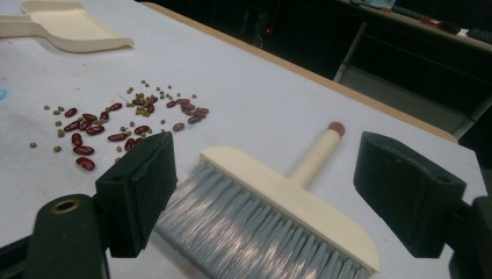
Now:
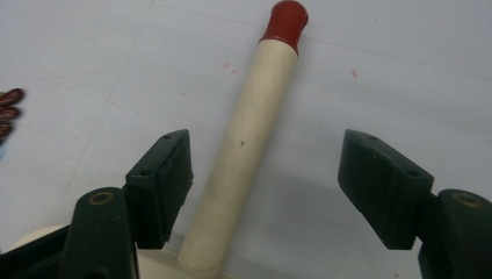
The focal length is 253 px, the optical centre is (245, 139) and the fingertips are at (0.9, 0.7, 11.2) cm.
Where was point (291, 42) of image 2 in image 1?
[339, 134]
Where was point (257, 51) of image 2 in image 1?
[324, 132]
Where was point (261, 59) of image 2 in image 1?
[326, 134]
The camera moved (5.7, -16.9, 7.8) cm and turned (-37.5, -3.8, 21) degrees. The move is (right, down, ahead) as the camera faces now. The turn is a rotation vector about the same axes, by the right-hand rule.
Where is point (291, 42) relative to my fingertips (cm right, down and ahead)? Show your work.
Same point in image 1: (339, 134)
Lens distortion: small
Without the rotation = (339, 134) rotated by (37.5, 3.8, -21) degrees = (346, -121)
Shift in y = -121 - 42 = -163 px
Pixels from centre = -121 - 139 = -260 px
Depth = (focal length · move down - pixels from centre · move ahead) / shift = (253 · (-16.9) - (-260) · 7.8) / (-163) = (-4275.7 - (-2028)) / (-163) = -2247.7 / (-163) = 13.8 cm
Right of the camera = (x - centre x) · depth / focal length = (291 - 245) · 13.8 / 253 = 2.5 cm
Down from the camera = (y - centre y) · depth / focal length = (42 - 139) · 13.8 / 253 = -5.3 cm
Offset = (right, down, depth) - fingertips = (2.5, -5.3, 13.8) - (0.9, 0.7, 11.2) = (1.6, -6.0, 2.6) cm
Would the fingertips close on that exact spot? no
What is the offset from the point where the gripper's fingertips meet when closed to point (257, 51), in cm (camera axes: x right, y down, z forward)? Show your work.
Same point in image 1: (324, 132)
Lens distortion: small
Without the rotation = (324, 132) rotated by (37.5, 3.8, -21) degrees = (325, -114)
Shift in y = -114 - 51 = -165 px
Pixels from centre = -114 - 139 = -253 px
Depth = (focal length · move down - pixels from centre · move ahead) / shift = (253 · (-16.9) - (-253) · 7.8) / (-165) = (-4275.7 - (-1973.4)) / (-165) = -2302.3 / (-165) = 14.0 cm
Right of the camera = (x - centre x) · depth / focal length = (257 - 245) · 14.0 / 253 = 0.7 cm
Down from the camera = (y - centre y) · depth / focal length = (51 - 139) · 14.0 / 253 = -4.9 cm
Offset = (right, down, depth) - fingertips = (0.7, -4.9, 14.0) - (0.9, 0.7, 11.2) = (-0.2, -5.6, 2.8) cm
Would the fingertips close on that exact spot? no
